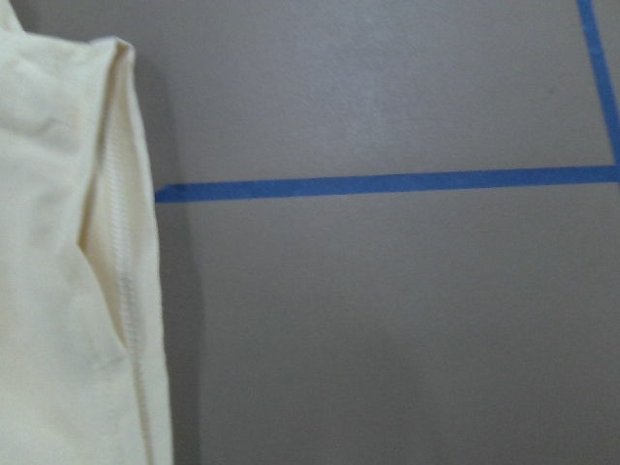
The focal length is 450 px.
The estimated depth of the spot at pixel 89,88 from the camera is twenty-four centimetres.
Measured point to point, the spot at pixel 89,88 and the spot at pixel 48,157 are four centimetres apart.
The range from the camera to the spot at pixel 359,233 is twenty-four centimetres.
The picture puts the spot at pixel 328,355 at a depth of twenty-two centimetres.
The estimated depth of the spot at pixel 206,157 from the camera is twenty-four centimetres.
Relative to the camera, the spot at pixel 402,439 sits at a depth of twenty-two centimetres.
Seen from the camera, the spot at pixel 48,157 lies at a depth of twenty-three centimetres.
